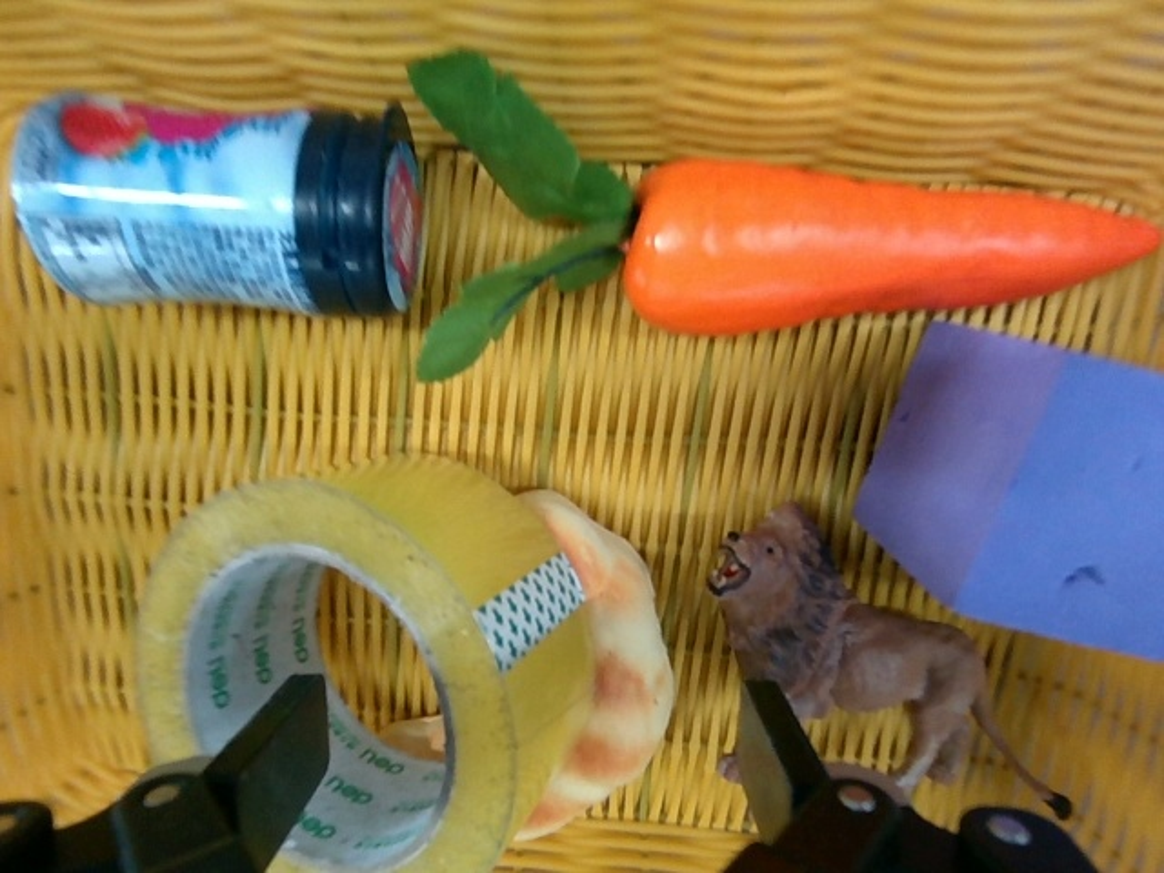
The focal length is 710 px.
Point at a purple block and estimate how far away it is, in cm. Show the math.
Pixel: (1033, 495)
Edge pixels: (999, 625), (1064, 349)
Size in the image = √((1064 − 999)² + (625 − 349)²) = 284 px
True size ≈ 6.3 cm
Depth = focal length × true size / size in the image = 710 × 6.3 / 284 = 15.8 cm
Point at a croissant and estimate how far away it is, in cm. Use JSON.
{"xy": [604, 672], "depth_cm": 19.5}
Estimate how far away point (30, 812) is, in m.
0.101
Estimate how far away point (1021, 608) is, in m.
0.158
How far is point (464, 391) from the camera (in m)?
0.213
